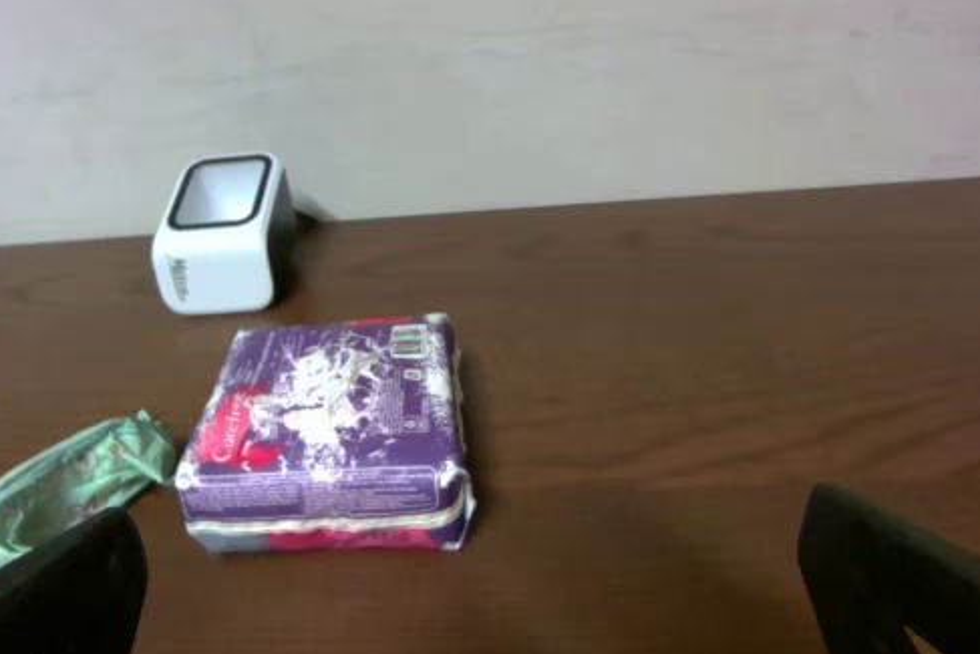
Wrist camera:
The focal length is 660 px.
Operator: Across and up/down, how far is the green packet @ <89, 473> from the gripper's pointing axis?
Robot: 0.190 m to the left; 0.139 m down
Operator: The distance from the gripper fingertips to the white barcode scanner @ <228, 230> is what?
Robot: Approx. 0.420 m
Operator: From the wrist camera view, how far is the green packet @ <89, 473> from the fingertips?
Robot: Approx. 0.307 m
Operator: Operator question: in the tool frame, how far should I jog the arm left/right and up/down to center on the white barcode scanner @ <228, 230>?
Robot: 0.167 m to the left; 0.065 m down
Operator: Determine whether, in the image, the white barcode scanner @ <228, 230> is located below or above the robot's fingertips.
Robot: Above
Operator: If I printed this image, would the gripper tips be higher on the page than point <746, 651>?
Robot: Yes
